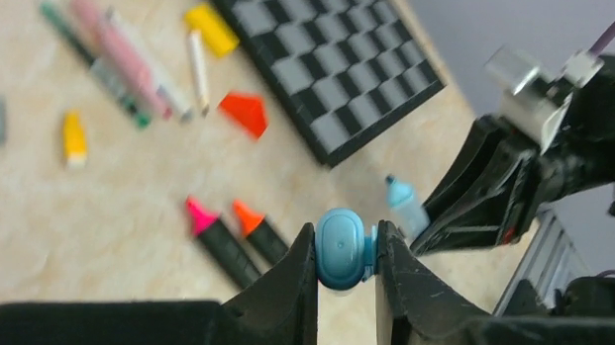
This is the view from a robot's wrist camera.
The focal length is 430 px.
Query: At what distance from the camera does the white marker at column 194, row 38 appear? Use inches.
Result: 15.7 in
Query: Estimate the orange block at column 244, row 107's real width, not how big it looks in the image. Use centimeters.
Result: 3.2 cm
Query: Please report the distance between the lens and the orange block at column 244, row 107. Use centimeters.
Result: 39.9 cm
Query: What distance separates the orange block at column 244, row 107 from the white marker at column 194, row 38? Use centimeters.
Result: 8.1 cm
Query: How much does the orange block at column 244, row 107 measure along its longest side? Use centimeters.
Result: 4.7 cm
